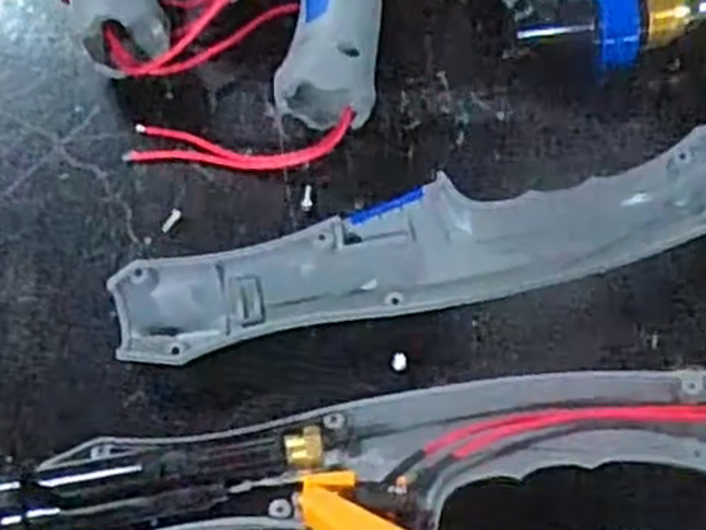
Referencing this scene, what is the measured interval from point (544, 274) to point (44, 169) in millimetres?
195

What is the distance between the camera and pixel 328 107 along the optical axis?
368 millimetres

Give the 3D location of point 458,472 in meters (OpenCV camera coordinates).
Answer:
(0.033, 0.066, 0.300)

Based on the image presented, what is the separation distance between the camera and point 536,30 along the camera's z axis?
0.36m

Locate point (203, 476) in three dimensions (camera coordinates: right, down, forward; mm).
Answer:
(-47, 67, 301)

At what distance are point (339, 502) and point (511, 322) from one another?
0.09 m

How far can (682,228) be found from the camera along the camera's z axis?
1.104ft

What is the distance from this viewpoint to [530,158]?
36.1 cm

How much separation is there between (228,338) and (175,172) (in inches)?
2.98

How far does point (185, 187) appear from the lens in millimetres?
364

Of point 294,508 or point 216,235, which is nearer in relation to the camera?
point 294,508

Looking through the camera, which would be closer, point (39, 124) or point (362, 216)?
point (362, 216)

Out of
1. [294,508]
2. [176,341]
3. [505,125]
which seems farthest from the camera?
[505,125]

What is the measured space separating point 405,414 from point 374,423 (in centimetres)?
1.1

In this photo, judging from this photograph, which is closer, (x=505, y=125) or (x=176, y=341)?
(x=176, y=341)

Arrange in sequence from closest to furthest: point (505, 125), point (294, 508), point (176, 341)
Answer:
point (294, 508) → point (176, 341) → point (505, 125)

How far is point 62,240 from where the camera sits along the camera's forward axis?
360 mm

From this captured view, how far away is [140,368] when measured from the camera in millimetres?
336

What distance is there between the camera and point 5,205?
0.37 meters

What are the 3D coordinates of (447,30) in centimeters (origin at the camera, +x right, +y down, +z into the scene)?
(3.9, -9.5, 38.3)

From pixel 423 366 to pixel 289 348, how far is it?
1.87 inches

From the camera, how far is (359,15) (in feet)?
1.16

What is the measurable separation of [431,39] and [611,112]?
78mm
